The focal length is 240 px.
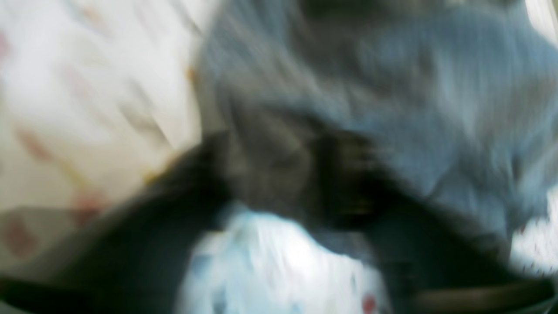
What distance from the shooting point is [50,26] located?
86mm

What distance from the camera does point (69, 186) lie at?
3.42 inches

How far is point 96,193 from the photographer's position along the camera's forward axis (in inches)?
3.54

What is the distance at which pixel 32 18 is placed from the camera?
8.4 cm

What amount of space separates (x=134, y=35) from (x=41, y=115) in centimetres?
4.6

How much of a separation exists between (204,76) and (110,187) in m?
0.06

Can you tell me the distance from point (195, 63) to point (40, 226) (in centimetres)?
8.4

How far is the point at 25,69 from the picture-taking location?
3.25 inches

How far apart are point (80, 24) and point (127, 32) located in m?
0.02

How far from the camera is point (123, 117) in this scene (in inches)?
3.76

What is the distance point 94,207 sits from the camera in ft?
0.29

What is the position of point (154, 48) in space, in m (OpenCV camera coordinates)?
(-0.056, -0.048, 0.101)

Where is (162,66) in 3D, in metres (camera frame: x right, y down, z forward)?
(-0.053, -0.040, 0.103)

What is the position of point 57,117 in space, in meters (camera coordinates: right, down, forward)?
(-0.083, -0.015, 0.086)

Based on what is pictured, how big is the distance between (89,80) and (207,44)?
48mm

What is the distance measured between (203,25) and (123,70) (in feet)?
0.13

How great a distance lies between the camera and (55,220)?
0.274 ft

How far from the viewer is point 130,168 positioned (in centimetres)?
9.5
